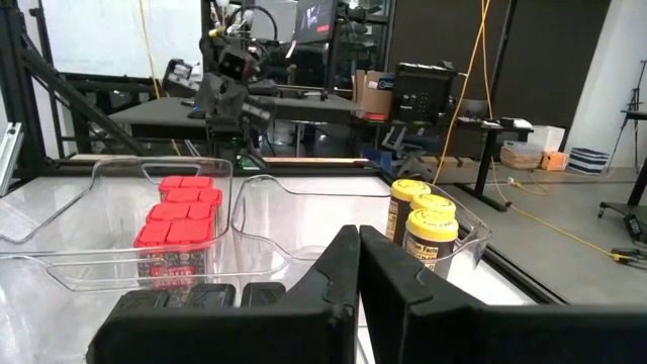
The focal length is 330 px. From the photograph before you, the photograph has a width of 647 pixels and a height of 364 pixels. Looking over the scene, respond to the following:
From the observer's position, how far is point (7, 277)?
24.0 centimetres

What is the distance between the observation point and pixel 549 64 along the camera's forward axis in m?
3.907

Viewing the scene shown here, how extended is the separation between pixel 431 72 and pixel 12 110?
2.389 meters

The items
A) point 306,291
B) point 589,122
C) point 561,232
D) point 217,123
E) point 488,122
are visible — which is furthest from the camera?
point 589,122

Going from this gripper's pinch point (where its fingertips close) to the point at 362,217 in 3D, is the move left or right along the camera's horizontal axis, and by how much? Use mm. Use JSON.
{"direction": "right", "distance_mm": 52}

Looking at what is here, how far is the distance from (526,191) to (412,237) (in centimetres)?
393.6

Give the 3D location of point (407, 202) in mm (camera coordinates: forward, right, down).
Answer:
(399, 97, 24)

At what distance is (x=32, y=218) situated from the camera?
1.587 feet

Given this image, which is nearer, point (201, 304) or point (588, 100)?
point (201, 304)

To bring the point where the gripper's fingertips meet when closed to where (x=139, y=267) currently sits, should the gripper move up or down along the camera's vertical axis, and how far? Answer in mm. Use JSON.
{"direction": "down", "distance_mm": 54}

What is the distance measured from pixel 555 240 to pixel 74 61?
13.981 feet

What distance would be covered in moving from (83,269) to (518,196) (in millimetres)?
3896

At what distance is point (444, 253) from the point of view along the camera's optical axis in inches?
12.24

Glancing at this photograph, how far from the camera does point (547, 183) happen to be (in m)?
3.991

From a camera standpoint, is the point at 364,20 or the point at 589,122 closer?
the point at 364,20

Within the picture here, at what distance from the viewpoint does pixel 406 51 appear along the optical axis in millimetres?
3436

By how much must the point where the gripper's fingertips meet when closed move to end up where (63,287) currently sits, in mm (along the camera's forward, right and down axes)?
(145, -219, 64)

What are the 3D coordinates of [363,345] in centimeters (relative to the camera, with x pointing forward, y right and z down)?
(30.8, 3.3, 15.4)

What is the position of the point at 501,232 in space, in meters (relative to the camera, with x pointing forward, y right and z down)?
(2.604, 1.394, 0.393)

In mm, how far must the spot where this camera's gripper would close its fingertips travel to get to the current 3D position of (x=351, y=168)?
770

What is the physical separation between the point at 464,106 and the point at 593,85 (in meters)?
2.377

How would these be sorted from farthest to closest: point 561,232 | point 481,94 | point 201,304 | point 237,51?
point 481,94 > point 561,232 > point 237,51 > point 201,304

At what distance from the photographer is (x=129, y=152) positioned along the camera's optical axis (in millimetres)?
687

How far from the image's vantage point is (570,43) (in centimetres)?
387.3

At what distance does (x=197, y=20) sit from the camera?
2.817 meters

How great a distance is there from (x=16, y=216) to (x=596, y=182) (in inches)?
214.52

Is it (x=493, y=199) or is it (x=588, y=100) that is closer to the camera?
(x=493, y=199)
